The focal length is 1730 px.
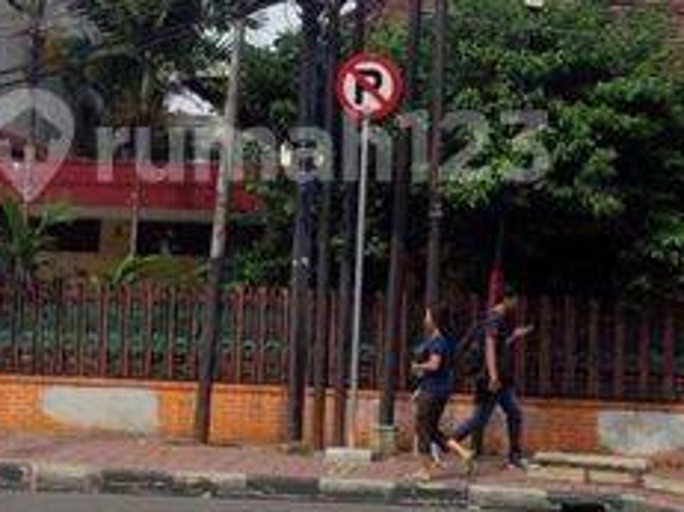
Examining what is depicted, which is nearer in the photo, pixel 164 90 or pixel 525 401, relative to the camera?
pixel 525 401

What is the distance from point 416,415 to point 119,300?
3.40 metres

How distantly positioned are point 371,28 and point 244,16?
8.33 feet

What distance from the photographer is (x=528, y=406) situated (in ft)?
56.6

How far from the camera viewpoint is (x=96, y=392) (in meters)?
18.0

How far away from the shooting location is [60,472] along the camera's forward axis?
595 inches

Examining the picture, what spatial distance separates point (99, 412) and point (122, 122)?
10.2 meters

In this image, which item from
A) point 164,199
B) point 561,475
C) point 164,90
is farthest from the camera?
point 164,90

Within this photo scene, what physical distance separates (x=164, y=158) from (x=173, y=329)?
27.8ft

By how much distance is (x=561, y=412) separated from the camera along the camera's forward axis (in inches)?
678

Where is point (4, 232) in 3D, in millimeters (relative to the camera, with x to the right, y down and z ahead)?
(-4281, -299, 21750)

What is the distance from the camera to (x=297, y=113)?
17316 millimetres

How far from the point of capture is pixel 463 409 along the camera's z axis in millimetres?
17565

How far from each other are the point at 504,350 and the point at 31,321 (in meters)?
5.22

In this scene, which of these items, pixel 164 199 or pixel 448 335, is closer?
pixel 448 335

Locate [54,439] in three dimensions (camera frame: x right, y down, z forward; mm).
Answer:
(-2916, 1857, 17545)

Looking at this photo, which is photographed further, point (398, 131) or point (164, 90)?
point (164, 90)

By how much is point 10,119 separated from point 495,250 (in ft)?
44.5

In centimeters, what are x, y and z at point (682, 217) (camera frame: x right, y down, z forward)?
(330, -38, 1691)

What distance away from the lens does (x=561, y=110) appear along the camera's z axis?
16.3 m

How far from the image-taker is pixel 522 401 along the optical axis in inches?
681

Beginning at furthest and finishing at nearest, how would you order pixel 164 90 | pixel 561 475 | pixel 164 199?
pixel 164 90, pixel 164 199, pixel 561 475

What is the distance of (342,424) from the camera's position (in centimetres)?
1714
